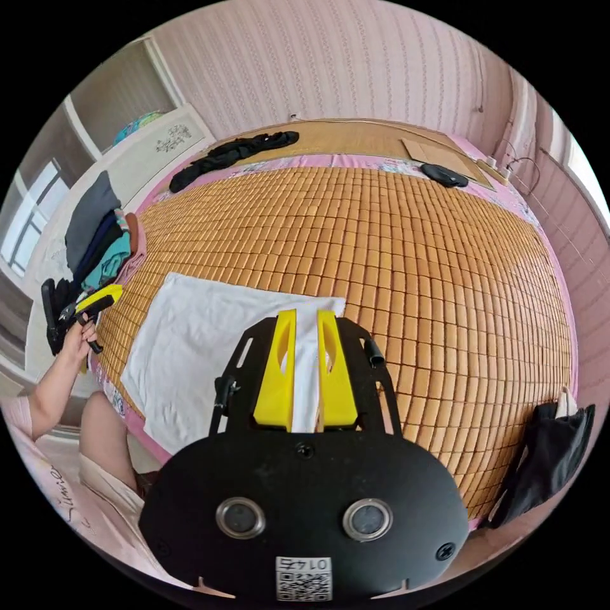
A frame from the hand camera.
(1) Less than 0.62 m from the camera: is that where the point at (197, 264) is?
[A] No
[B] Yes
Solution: B
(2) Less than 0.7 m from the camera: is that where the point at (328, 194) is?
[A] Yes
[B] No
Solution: A
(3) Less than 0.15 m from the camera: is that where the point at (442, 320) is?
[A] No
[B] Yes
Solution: A
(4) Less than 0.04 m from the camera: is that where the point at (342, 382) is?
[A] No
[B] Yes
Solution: A
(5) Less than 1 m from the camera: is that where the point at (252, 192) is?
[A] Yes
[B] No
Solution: A
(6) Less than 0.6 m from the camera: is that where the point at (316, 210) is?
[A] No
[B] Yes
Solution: B
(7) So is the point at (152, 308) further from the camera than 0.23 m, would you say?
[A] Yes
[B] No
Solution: A
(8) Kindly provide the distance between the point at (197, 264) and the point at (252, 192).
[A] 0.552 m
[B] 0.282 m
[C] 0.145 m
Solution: B
